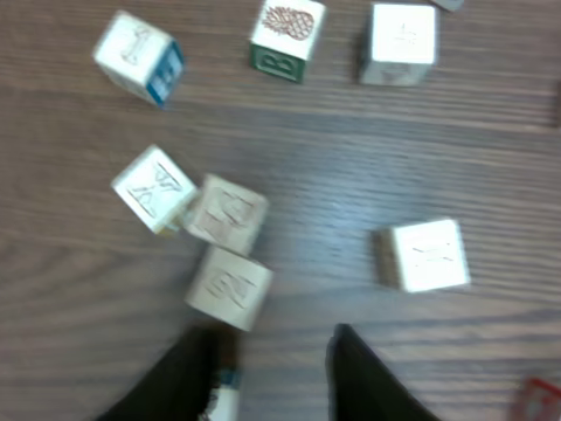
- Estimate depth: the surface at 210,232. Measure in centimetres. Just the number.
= 17.8
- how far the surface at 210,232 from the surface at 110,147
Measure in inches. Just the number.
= 3.4
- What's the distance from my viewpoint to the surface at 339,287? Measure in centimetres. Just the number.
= 20.6
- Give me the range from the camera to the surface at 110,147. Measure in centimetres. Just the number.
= 21.1
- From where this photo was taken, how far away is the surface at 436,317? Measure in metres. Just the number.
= 0.206
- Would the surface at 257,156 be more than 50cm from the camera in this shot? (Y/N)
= N
